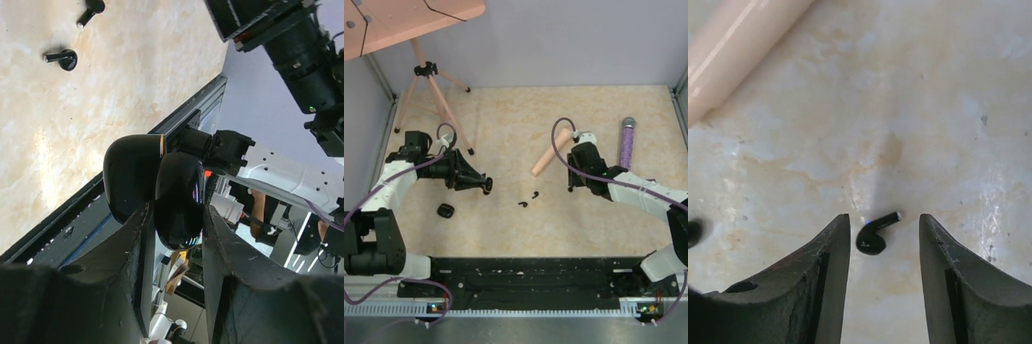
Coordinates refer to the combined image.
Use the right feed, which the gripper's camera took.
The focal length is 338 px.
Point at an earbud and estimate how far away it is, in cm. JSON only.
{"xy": [871, 238], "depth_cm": 20.5}
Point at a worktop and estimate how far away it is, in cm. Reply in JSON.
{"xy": [1030, 102], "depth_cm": 19.4}
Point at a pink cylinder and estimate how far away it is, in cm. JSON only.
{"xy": [731, 47], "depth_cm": 17.5}
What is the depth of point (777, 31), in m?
0.182
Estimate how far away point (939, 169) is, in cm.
20.1
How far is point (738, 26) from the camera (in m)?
0.172
